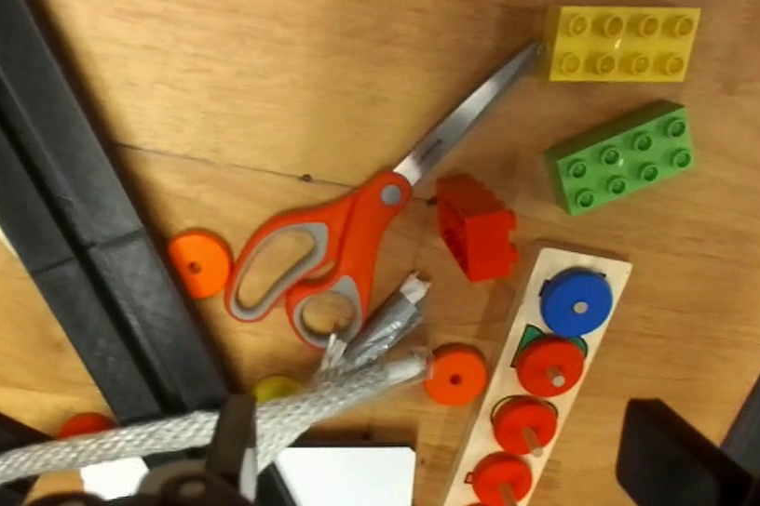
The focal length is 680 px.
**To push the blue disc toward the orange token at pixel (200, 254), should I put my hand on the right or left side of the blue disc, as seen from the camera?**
Right

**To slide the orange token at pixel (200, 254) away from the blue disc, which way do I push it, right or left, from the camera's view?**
Left

